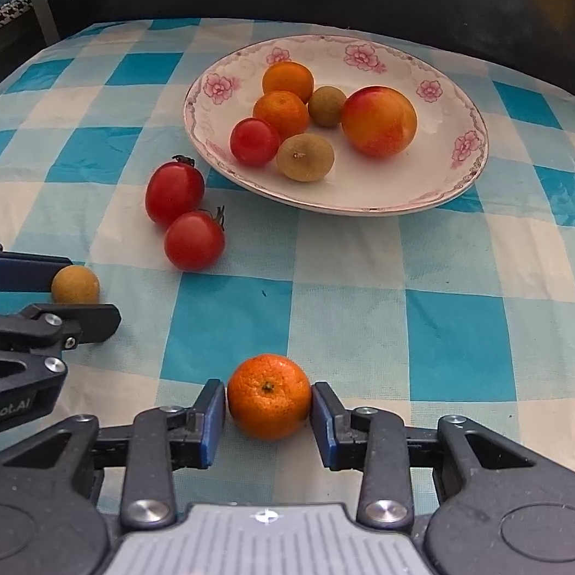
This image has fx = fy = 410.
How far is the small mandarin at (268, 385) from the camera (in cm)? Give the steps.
Actual size: about 3.0 cm
Endpoints: (266, 353), (272, 440)
Size in the image = sqrt((272 - 266)^2 + (440 - 353)^2) = 87 px
Distance = focal length * actual size / size in the image = 410 * 3.0 / 87 = 14.1 cm
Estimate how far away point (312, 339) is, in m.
0.183
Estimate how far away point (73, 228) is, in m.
0.215
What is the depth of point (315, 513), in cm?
5.7
